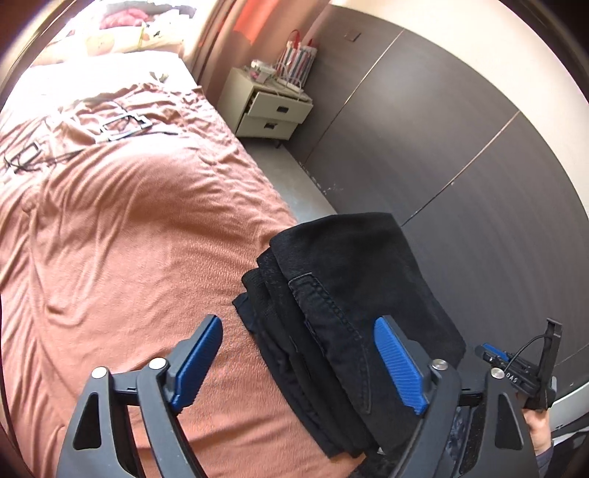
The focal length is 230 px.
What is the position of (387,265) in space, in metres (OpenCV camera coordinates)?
(0.122, 0.016, 0.284)

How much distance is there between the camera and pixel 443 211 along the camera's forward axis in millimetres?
773

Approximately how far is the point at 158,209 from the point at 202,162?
12.6 cm

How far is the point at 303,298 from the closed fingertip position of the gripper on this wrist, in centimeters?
8.0

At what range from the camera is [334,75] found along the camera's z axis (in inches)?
36.25

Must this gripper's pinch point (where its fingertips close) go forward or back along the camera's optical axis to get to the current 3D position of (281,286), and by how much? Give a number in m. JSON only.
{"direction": "forward", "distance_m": 0.095}

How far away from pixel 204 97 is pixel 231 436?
2.571 ft

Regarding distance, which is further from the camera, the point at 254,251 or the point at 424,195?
the point at 424,195

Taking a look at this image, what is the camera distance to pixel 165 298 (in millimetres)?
231

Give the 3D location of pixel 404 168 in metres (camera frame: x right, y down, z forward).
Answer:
(0.472, -0.375, 0.853)

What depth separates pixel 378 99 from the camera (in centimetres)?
81.8

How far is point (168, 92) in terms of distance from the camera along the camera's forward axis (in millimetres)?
411

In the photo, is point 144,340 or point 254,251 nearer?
point 144,340

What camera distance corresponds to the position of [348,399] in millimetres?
189

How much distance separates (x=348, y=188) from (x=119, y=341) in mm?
1110

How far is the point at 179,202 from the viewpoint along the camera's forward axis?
286 mm

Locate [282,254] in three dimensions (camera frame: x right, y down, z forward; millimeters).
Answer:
(-14, 1, 226)

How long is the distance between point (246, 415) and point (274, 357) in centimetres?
7.8

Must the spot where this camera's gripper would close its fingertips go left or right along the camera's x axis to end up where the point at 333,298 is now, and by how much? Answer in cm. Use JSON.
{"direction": "right", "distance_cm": 3.7}

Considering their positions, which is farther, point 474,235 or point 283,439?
point 474,235

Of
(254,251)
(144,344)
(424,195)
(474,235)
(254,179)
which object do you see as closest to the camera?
(144,344)

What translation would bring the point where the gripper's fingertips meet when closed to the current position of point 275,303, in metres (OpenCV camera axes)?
(-0.021, 0.017, 0.097)

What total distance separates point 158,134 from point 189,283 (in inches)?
11.87

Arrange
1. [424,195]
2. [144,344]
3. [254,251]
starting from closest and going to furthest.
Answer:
1. [144,344]
2. [254,251]
3. [424,195]

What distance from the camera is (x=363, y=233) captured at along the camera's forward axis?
279 millimetres

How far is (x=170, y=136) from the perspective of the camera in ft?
1.091

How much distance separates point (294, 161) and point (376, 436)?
4.423ft
